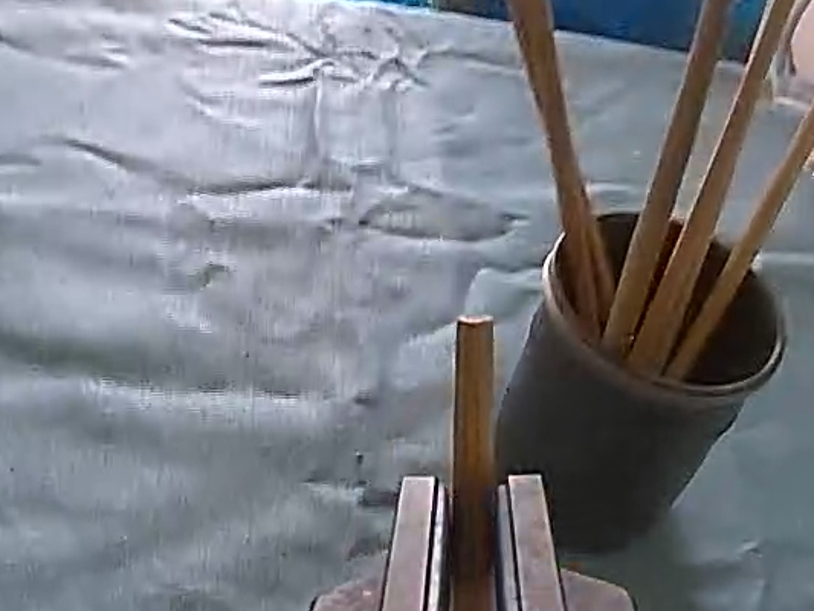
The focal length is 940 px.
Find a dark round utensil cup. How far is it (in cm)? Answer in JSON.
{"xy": [613, 442], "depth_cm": 29.0}
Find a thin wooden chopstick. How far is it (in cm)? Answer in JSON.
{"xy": [680, 277], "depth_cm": 31.8}
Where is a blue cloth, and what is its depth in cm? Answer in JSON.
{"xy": [52, 367], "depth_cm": 33.6}
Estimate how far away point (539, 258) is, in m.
0.450
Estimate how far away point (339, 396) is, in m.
0.362
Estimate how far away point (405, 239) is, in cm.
43.7
